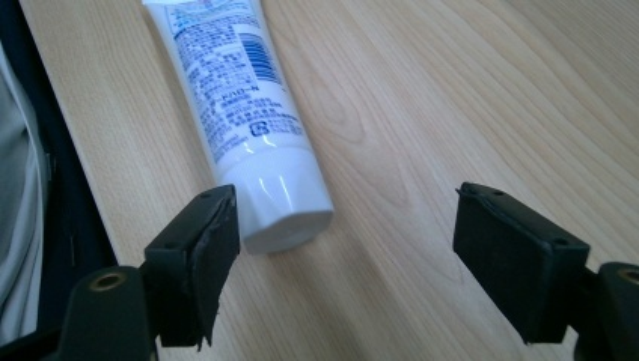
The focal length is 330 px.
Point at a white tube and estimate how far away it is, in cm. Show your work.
Location: (214, 33)
Opposite edges: (199, 131), (288, 95)
Size in pixels = sqrt((288 - 199)^2 + (131 - 95)^2) = 96 px
True size ≈ 3.8 cm
Depth = focal length * true size / size in pixels = 330 * 3.8 / 96 = 13.1 cm
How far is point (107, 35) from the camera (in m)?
0.179
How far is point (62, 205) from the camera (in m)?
0.213
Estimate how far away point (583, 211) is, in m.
0.151
